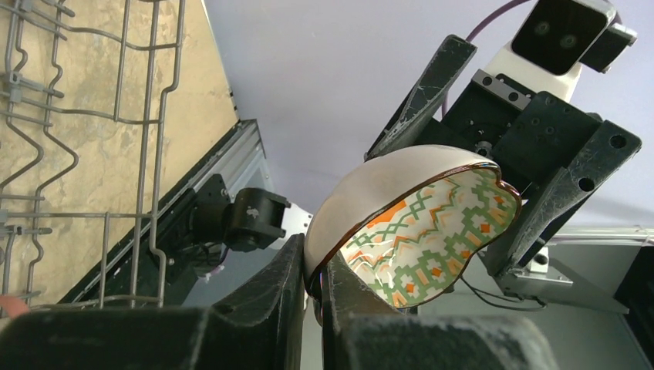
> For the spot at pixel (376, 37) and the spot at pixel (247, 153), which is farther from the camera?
The spot at pixel (247, 153)
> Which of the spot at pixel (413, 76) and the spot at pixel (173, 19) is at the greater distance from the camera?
The spot at pixel (413, 76)
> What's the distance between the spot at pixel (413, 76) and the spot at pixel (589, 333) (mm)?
2966 millimetres
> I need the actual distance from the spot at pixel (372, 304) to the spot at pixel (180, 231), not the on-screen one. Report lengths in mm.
474 millimetres
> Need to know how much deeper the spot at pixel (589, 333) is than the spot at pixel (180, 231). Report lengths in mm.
2049 millimetres
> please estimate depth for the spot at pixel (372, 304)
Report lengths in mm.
76 millimetres
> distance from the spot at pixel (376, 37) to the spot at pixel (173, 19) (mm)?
338 millimetres
